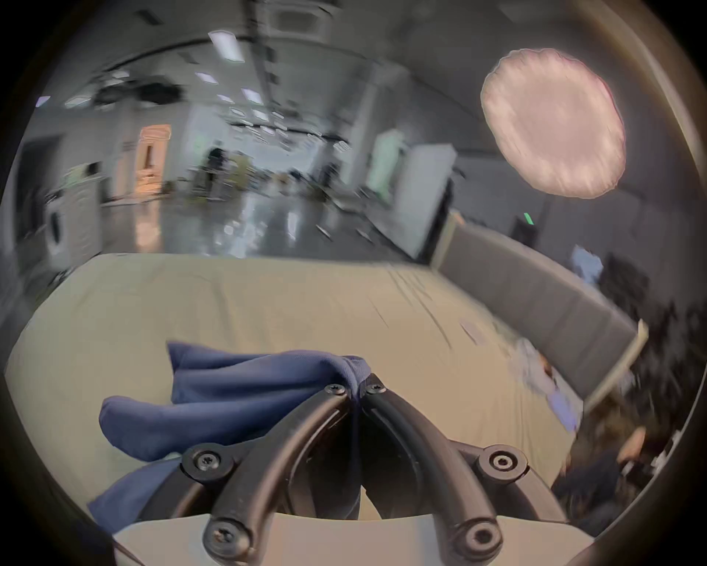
The range from the camera to the surface at 499,308 is 0.805 metres.
Between the surface at 273,262 and the surface at 317,243, the nearer to the camera turns out to be the surface at 273,262.
The distance from the surface at 479,441 to the surface at 375,128 is 6.626 metres.
Between the surface at 479,441 and the surface at 398,196, the one that lies farther from the camera is the surface at 398,196.
Along the camera's viewing axis, the surface at 375,128 is 4.901 metres out.
